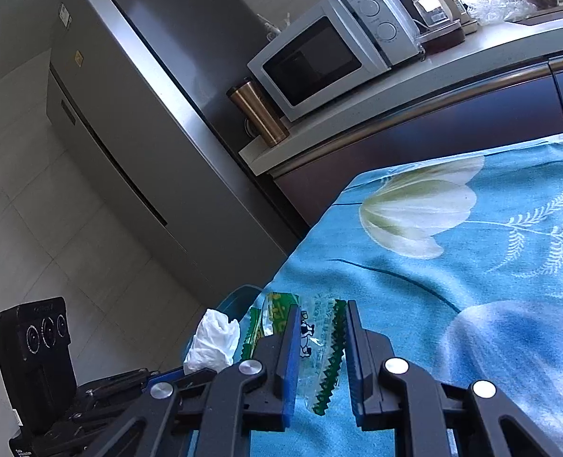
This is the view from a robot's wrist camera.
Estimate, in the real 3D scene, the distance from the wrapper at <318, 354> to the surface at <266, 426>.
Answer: The distance is about 0.053 m.
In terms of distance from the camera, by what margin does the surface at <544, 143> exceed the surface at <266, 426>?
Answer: Roughly 0.119 m.
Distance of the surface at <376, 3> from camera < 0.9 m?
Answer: yep
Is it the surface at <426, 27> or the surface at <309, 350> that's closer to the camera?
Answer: The surface at <309, 350>.
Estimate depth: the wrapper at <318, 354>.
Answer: Around 0.113 m.
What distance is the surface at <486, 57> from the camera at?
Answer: The depth is 0.330 m.
